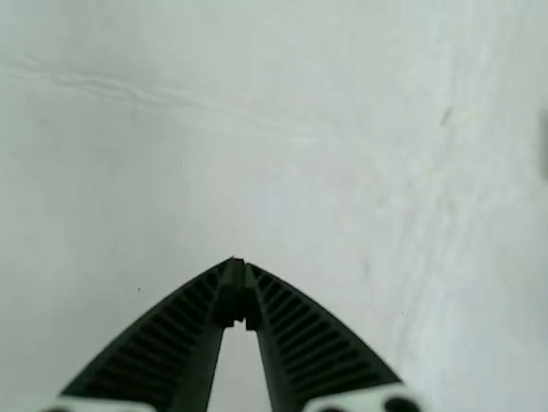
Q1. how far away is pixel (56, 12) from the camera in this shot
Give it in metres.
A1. Approximately 0.265 metres.

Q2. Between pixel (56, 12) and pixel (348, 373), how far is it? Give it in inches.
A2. They're about 11.0 inches apart.

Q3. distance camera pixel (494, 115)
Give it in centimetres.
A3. It's about 22.0 centimetres away.

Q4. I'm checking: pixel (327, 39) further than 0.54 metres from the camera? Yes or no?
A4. No

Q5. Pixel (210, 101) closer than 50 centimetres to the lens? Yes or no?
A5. Yes

